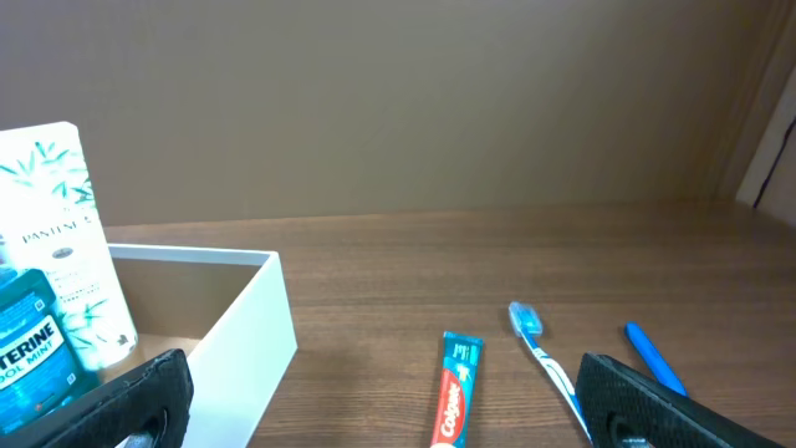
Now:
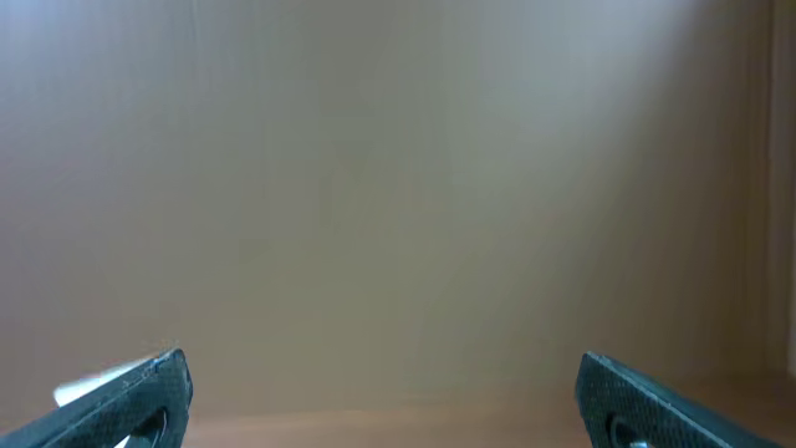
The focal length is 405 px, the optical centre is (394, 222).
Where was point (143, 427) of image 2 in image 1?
on the gripper
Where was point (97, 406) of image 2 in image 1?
on the gripper
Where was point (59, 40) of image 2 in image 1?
out of view
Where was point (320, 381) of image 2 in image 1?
[278, 188]
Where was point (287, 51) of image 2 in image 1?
out of view
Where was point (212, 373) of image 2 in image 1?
[159, 176]
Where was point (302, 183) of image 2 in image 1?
out of view
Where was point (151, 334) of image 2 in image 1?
[80, 130]
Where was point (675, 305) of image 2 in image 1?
[654, 127]
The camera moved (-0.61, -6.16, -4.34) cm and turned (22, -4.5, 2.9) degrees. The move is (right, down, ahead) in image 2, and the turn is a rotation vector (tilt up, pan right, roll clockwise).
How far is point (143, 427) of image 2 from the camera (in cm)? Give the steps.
In image 1: it moves with the camera, so can't triangulate
Depth by eye ≈ 7.8 cm
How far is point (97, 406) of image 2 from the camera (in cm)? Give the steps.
In image 1: it moves with the camera, so can't triangulate
Depth by eye ≈ 6.7 cm
